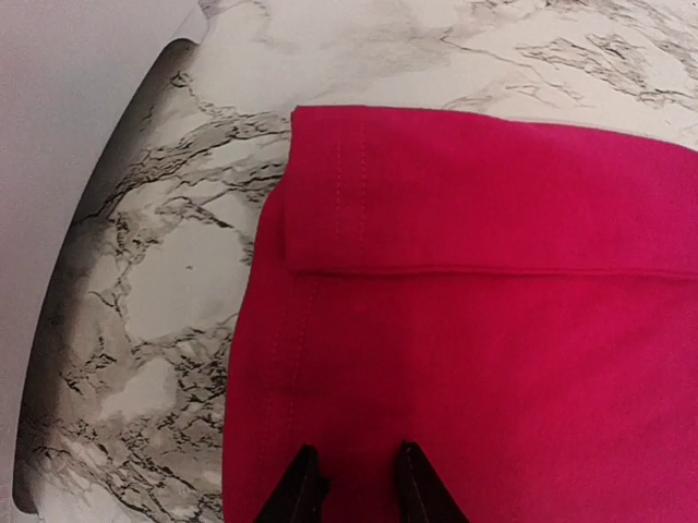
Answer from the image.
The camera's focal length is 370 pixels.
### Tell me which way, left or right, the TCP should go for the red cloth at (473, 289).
I'm going with right.

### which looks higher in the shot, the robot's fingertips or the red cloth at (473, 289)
In the shot, the red cloth at (473, 289) appears higher than the robot's fingertips.

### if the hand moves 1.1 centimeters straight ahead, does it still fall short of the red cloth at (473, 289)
Yes.

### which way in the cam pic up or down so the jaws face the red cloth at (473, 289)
Looks like up.

